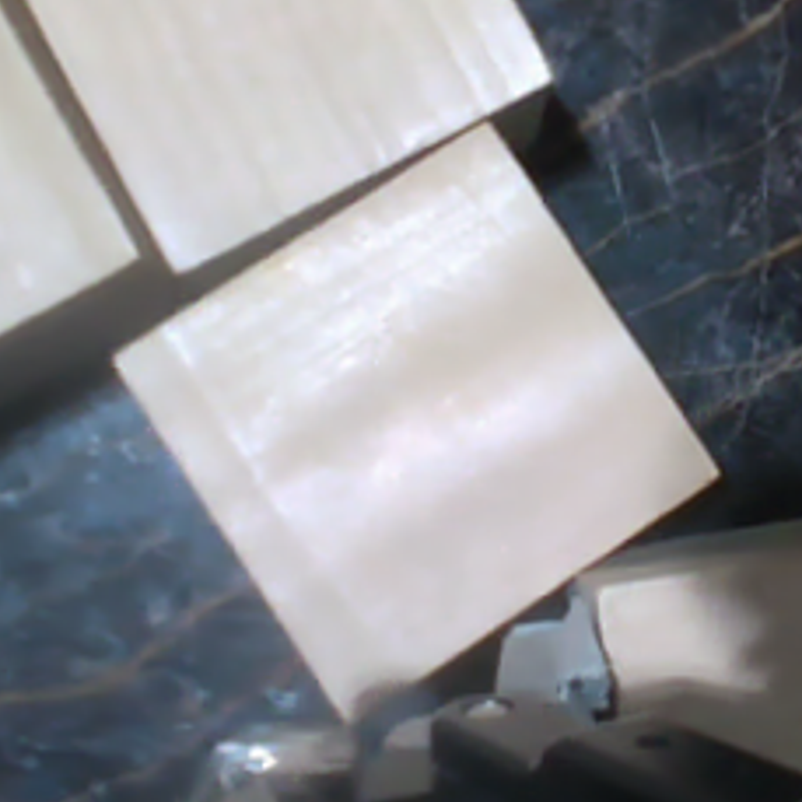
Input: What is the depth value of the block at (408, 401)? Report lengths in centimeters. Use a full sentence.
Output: Looking through the camera, the block at (408, 401) is about 21.3 cm away.
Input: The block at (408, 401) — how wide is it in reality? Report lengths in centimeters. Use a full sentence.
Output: In reality, the block at (408, 401) is 5.9 cm wide.
